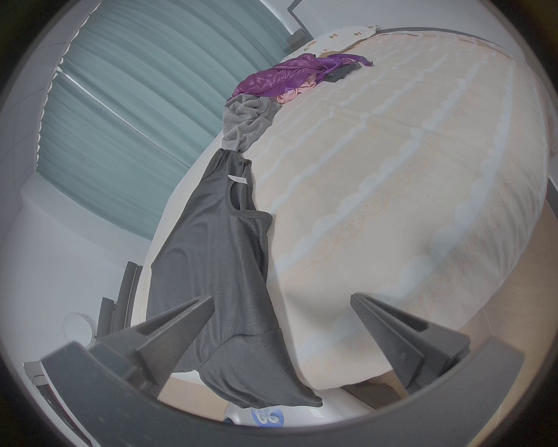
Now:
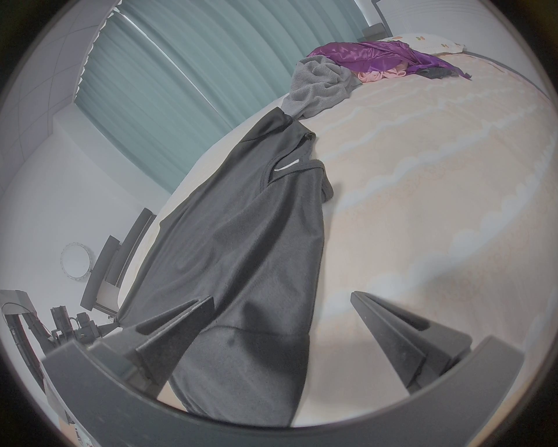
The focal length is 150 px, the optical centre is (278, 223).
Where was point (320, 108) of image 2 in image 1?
[249, 142]
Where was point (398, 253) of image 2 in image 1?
[285, 244]
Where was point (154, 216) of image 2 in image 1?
[140, 266]
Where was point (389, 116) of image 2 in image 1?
[290, 141]
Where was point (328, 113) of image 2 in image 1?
[255, 146]
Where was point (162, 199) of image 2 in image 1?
[144, 247]
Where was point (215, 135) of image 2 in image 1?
[177, 174]
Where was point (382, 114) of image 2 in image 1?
[287, 140]
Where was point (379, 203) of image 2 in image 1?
[276, 216]
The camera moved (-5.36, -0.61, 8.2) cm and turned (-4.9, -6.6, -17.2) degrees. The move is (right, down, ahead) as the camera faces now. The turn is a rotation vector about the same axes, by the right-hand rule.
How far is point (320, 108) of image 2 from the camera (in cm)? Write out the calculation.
In image 1: (249, 142)
Lens distortion: too large to triangulate
Estimated depth ~ 26.1 cm
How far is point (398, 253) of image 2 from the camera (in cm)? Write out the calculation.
In image 1: (285, 244)
Lens distortion: too large to triangulate
Estimated depth ~ 7.7 cm
